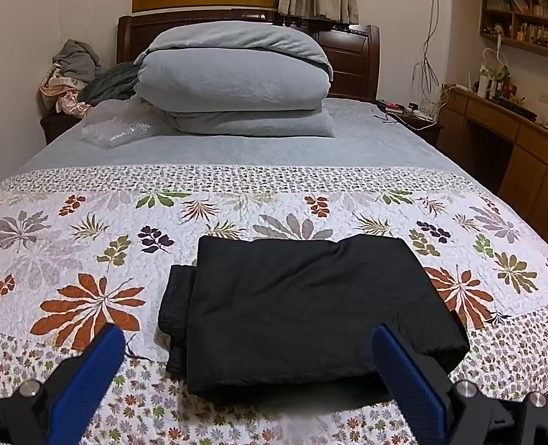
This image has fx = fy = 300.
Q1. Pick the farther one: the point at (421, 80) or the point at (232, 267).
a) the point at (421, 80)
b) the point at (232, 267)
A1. a

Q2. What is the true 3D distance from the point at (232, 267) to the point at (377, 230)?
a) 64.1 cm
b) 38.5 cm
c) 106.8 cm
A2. b

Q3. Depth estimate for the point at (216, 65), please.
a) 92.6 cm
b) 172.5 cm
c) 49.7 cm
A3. a

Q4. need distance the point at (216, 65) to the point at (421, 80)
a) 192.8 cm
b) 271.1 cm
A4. a

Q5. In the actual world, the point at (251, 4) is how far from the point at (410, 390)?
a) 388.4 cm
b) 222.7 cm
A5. b

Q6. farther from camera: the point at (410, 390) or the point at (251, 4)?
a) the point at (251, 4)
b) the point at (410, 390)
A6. a

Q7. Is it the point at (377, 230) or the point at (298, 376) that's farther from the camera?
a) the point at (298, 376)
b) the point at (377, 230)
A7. b

